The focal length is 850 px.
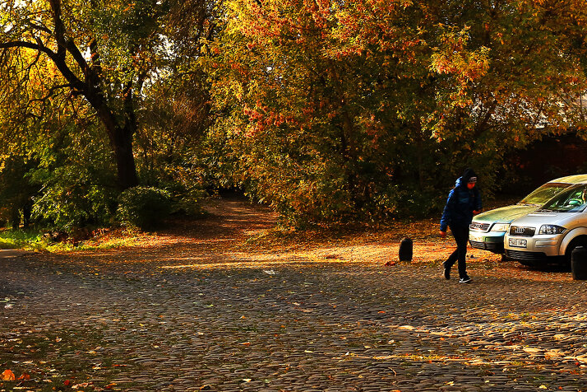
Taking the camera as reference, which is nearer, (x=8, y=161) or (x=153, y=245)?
(x=153, y=245)

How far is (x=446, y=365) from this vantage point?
27.0 ft

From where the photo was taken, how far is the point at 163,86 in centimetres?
3045

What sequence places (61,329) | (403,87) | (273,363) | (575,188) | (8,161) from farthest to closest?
(8,161)
(403,87)
(575,188)
(61,329)
(273,363)

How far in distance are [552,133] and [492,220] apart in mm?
10155

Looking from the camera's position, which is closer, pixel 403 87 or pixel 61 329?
pixel 61 329

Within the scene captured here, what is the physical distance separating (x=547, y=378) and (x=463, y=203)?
6.61 metres

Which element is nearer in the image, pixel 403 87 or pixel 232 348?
pixel 232 348

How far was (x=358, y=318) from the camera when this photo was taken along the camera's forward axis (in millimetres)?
11339

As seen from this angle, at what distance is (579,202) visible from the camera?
1601cm

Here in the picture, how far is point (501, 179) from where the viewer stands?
31.5m

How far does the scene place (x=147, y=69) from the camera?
29.8m

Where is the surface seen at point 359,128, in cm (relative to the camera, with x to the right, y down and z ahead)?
(188, -192, 2398)

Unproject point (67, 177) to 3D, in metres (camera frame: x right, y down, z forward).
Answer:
(-8.55, -0.71, 33.09)

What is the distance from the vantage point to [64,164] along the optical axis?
35119 mm

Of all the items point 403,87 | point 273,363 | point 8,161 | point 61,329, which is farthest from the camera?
point 8,161

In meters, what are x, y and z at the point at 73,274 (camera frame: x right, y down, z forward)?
(-4.93, 1.77, 19.66)

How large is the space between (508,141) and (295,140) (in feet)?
20.3

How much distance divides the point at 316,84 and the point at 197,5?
768cm

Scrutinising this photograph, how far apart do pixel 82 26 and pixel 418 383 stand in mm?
24902

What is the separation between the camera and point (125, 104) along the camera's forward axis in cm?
3056

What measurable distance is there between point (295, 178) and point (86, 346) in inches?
589

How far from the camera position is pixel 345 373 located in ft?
26.3
